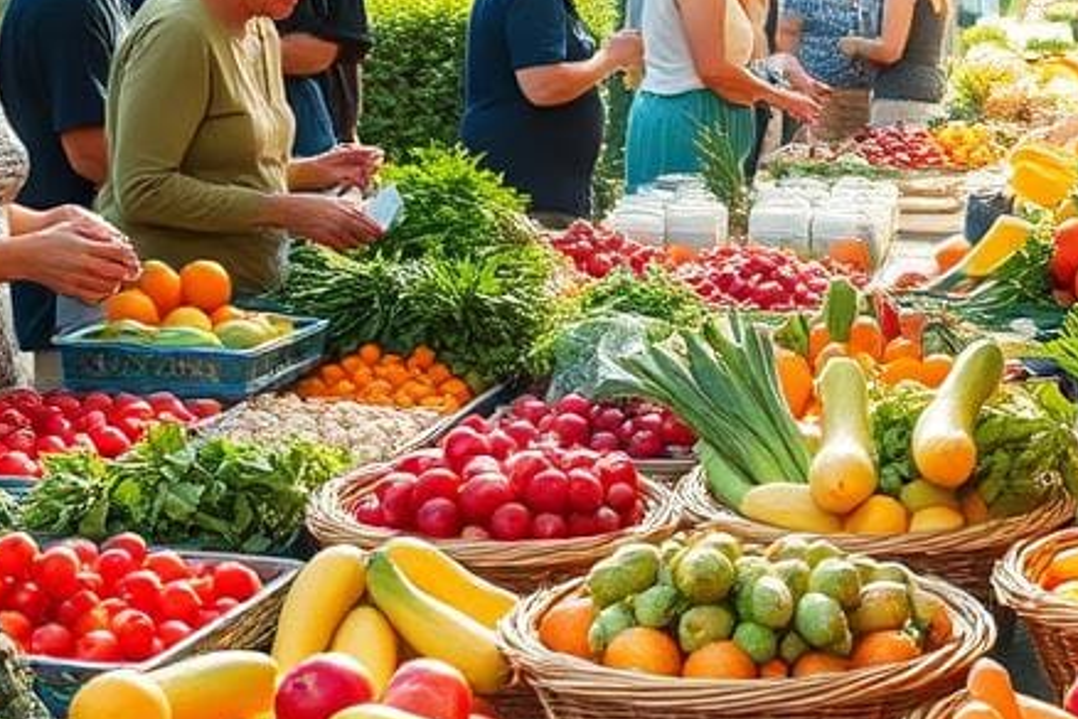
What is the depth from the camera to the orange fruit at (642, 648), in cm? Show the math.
Edges: (604, 648), (682, 660)
Physical size across the line of sight ≈ 9.4 cm
Apparent size = √((682 - 604)² + (660 - 648)²) = 79 px
Focal length ≈ 2160 px
Distance = focal length · physical size / apparent size = 2160 · 9.4 / 79 = 257.0 cm
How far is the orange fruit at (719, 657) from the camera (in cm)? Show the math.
Edges: (682, 668), (756, 668)
Physical size across the line of sight ≈ 8.8 cm
Apparent size = 756 - 682 = 74 px
Distance = focal length · physical size / apparent size = 2160 · 8.8 / 74 = 256.9 cm
